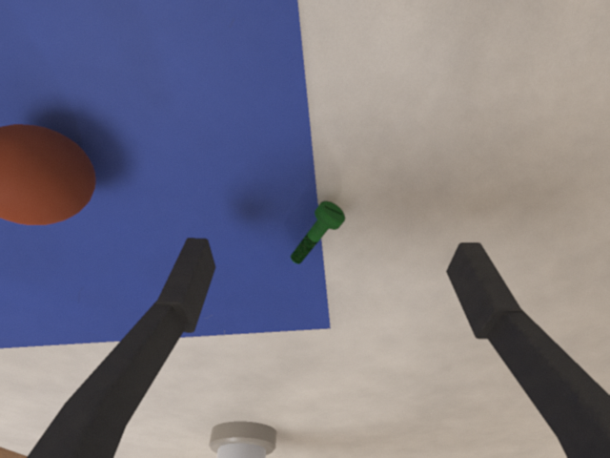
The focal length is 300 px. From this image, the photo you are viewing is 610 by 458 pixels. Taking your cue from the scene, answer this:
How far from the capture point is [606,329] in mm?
239

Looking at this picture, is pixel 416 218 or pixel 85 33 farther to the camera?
pixel 416 218

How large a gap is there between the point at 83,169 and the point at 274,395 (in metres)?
0.300

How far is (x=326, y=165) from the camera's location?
0.463 ft

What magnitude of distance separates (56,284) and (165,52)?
0.178 metres

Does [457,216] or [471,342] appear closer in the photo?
[457,216]

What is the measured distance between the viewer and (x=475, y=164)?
0.462 feet

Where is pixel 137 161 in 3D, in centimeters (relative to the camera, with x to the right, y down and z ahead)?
(-7.8, -3.1, 13.9)

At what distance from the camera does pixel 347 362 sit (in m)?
0.276

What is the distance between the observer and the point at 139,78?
0.115 m

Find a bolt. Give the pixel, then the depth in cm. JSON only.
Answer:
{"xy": [326, 220], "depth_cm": 14.4}

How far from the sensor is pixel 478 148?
0.135 meters

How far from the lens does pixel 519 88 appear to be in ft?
0.389

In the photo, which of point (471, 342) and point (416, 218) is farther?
point (471, 342)

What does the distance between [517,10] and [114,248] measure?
21.8 centimetres

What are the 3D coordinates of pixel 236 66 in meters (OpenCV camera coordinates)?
(-0.026, -0.061, 0.112)

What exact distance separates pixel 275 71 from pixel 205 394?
337mm

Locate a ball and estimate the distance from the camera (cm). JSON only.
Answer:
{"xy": [42, 176], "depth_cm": 10.7}

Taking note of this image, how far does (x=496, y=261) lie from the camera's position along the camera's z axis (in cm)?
18.6
